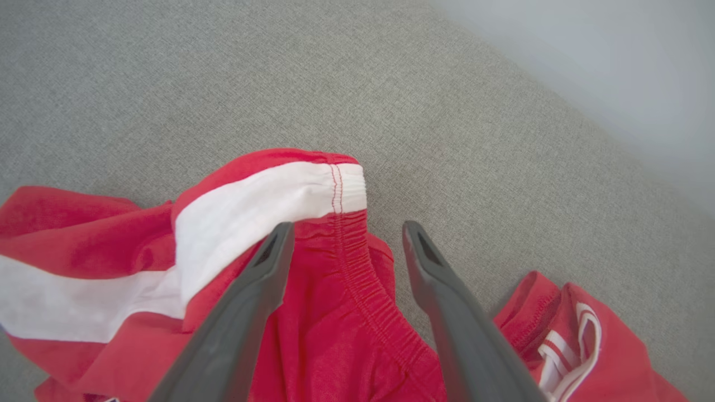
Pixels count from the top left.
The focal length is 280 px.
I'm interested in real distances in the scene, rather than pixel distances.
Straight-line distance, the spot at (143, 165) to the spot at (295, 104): 10.7 cm.
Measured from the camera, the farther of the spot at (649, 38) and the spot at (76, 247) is the spot at (649, 38).
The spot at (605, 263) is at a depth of 20.1 cm.
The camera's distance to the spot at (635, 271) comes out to 20.5 cm.
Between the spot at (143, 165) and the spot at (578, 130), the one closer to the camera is the spot at (143, 165).
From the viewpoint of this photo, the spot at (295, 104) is 19.5 cm away.
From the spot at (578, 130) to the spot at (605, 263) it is 11.3 cm.
